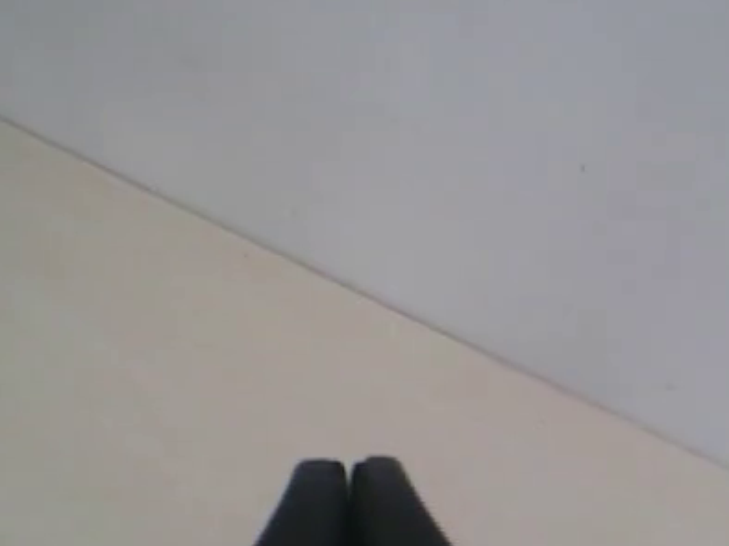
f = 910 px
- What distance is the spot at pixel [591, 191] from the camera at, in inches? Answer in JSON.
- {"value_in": 18.3}
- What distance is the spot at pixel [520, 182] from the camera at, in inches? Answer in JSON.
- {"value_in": 19.0}
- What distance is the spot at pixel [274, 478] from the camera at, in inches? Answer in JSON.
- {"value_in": 20.0}
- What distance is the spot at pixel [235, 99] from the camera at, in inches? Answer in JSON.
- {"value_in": 21.3}
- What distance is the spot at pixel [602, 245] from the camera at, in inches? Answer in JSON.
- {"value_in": 19.1}
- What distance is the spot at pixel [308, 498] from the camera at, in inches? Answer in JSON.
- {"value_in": 4.0}
